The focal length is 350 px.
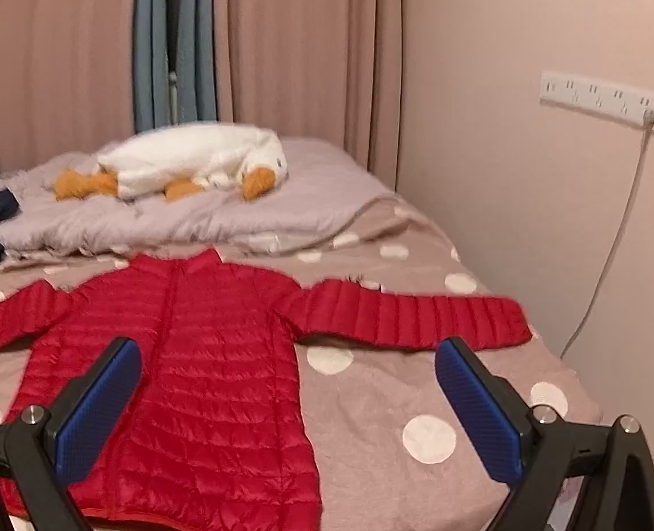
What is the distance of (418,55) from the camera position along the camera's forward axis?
4.153ft

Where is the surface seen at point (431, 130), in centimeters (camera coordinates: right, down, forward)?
(43.5, -53.8, 131.0)

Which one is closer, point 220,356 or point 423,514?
point 423,514

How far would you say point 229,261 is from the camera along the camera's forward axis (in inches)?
26.29

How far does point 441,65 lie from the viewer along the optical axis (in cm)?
114.3

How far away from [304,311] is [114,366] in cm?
41.0

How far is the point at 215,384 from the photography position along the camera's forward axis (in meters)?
0.374

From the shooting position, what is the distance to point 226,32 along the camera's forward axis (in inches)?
44.06

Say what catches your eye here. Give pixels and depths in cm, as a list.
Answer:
- spread red jacket [188, 374]: 38.1 cm

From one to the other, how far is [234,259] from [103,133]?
1.077 metres

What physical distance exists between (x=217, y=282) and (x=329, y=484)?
0.377 meters

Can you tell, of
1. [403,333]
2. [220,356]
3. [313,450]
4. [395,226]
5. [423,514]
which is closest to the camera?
[423,514]

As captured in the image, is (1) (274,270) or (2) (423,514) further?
(1) (274,270)

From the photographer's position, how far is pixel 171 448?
270mm

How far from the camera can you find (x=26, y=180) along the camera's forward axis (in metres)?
0.926

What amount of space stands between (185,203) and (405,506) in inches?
28.18

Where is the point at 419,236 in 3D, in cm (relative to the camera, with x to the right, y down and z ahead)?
(21.6, -6.4, 79.2)

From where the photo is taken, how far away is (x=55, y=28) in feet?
2.938
